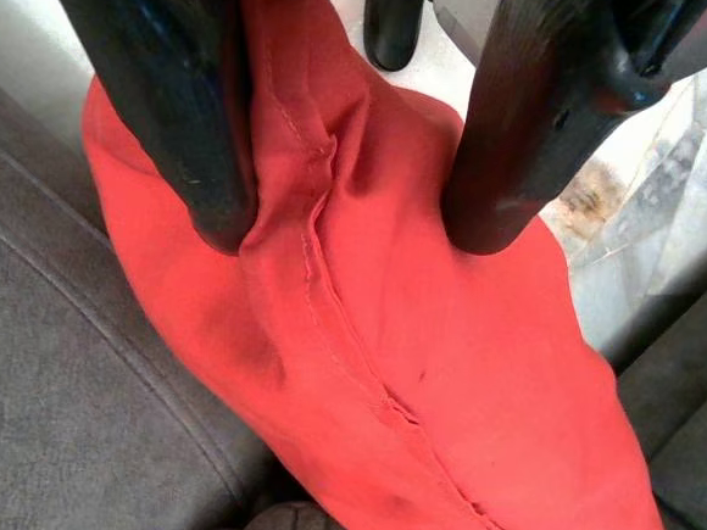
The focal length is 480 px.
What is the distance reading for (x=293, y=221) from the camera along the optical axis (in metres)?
0.073

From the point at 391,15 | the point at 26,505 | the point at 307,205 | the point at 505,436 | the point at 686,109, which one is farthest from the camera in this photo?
the point at 686,109

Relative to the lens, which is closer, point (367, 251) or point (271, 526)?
point (367, 251)

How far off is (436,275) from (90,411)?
157 mm

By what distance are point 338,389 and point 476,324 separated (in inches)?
1.41

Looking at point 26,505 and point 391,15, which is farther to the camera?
point 391,15

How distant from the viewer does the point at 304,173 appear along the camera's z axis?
72 mm

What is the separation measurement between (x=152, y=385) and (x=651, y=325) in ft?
3.610

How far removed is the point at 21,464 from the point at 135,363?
0.052 m

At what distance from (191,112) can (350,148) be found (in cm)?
2.6

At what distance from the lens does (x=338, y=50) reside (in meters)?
0.075

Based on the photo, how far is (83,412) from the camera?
0.589 ft

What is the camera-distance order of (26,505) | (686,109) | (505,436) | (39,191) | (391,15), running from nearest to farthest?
(505,436) < (26,505) < (39,191) < (391,15) < (686,109)

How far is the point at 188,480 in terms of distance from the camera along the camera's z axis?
0.682ft

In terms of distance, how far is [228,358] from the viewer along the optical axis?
0.124m

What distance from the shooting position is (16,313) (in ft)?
0.556

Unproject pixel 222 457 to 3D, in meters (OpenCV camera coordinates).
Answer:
(-0.061, 0.090, 0.223)

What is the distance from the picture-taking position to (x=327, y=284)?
0.075 meters

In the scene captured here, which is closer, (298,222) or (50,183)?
(298,222)

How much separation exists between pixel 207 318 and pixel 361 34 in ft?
1.789

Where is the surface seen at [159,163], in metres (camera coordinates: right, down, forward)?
(-0.026, -0.014, 0.064)

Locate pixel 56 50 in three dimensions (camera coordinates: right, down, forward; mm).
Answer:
(-301, -218, 478)

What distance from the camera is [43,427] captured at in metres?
0.169
